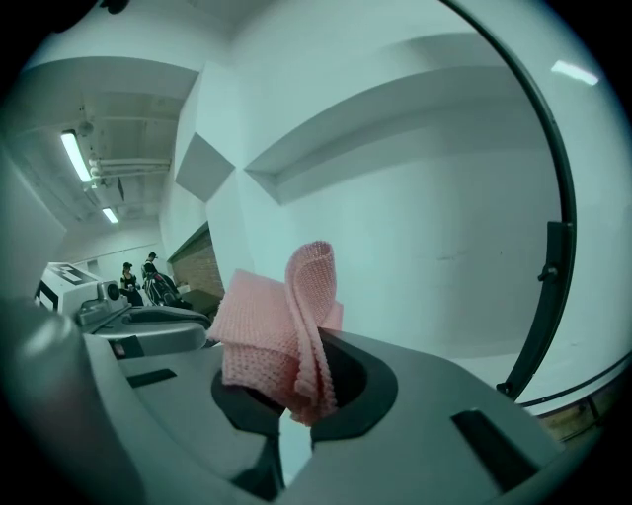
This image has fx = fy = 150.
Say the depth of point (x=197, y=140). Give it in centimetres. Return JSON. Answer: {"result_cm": 36.4}
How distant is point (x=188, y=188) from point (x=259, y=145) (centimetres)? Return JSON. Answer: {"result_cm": 50.0}
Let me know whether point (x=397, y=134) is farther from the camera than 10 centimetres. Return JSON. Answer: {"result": true}
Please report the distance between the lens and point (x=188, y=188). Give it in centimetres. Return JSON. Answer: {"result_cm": 59.2}
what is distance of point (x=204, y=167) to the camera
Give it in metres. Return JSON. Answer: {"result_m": 0.472}
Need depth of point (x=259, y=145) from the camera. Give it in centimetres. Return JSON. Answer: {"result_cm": 41.1}
